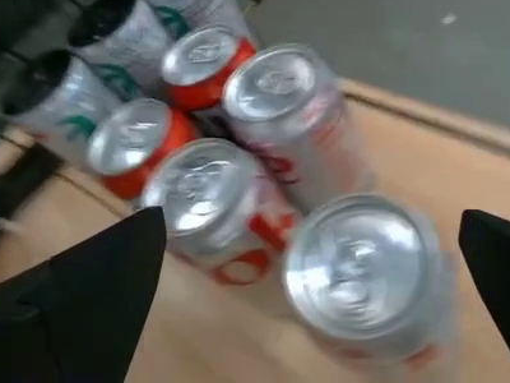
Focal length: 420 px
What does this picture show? It shows a group of drink cans, some silver and some red, standing on a light wooden surface between your dark gripper fingers.
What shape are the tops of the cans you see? Round
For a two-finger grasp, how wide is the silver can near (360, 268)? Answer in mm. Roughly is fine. Roughly 61 millimetres.
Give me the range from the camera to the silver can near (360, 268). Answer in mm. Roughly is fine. Roughly 150 millimetres.
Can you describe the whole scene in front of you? Several drink cans stand close together on a light brown wooden surface, with silver ones nearest and red ones behind them. At the upper left there are white containers with dark tops and green markings, and a grey area lies beyond the surface. Your black gripper fingers reach in from the left and right edges.
